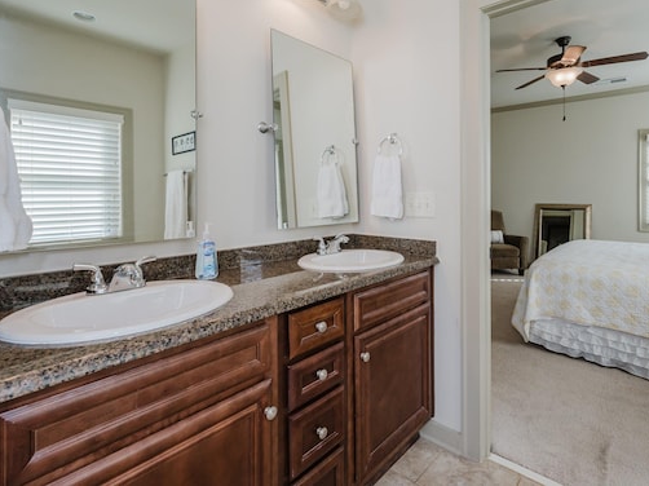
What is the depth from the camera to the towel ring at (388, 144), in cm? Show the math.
Edge pixels: (377, 147), (402, 147)
Physical span across the line of sight: about 13.8 cm
Span in pixels = 402 - 377 = 25 px
Focal length: about 360 px
Depth = focal length * physical span / span in pixels = 360 * 13.8 / 25 = 198.7 cm
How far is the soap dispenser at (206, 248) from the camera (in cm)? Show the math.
Edge pixels: (206, 223), (206, 280)
Physical span across the line of sight: about 22.0 cm
Span in pixels = 280 - 223 = 57 px
Depth = focal length * physical span / span in pixels = 360 * 22.0 / 57 = 138.9 cm
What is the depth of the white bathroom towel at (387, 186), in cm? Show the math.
Edge pixels: (387, 154), (387, 218)
Physical span across the line of sight: about 34.9 cm
Span in pixels = 218 - 154 = 64 px
Depth = focal length * physical span / span in pixels = 360 * 34.9 / 64 = 196.3 cm
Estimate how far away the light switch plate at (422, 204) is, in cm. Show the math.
Edge pixels: (404, 204), (435, 204)
Physical span across the line of sight: about 16.1 cm
Span in pixels = 435 - 404 = 31 px
Depth = focal length * physical span / span in pixels = 360 * 16.1 / 31 = 187.0 cm
